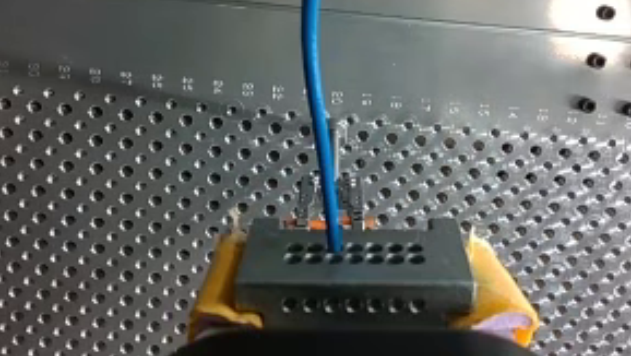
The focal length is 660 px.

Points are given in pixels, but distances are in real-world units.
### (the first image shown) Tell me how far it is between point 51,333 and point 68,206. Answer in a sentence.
The estimated distance from point 68,206 to point 51,333 is 104 mm.

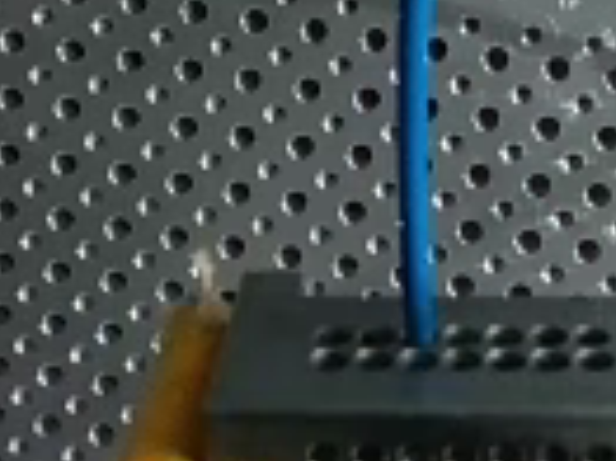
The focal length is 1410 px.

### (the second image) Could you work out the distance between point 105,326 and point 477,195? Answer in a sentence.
The direct distance between point 105,326 and point 477,195 works out to 142 mm.

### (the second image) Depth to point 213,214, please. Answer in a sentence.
The camera sees point 213,214 at a depth of 490 mm.

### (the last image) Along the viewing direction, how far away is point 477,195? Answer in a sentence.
From the lens, point 477,195 is about 467 mm away.

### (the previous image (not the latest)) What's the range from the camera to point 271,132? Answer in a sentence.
Point 271,132 sits 449 mm from the camera.

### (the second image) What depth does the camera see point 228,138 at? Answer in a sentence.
Seen from the camera, point 228,138 lies at a depth of 476 mm.

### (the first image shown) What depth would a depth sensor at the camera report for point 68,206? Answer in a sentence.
Point 68,206 appears at a camera distance of 470 mm.

